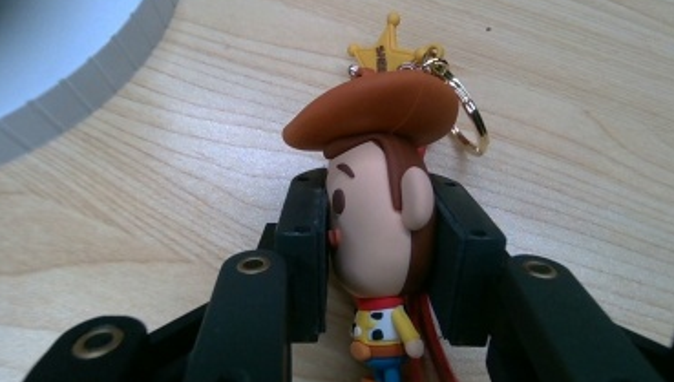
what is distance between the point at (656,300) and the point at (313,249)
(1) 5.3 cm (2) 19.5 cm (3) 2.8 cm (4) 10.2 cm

4

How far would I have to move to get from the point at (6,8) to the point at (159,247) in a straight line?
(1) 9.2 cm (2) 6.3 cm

1

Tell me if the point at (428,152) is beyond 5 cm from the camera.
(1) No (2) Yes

2

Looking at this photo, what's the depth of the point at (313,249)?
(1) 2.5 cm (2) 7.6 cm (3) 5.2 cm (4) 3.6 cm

2

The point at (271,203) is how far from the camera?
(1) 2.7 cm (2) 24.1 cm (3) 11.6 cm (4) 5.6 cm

3

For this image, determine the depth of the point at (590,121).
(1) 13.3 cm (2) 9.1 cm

1

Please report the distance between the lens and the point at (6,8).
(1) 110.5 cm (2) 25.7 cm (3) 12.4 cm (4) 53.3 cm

3

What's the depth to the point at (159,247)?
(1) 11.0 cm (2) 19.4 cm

1

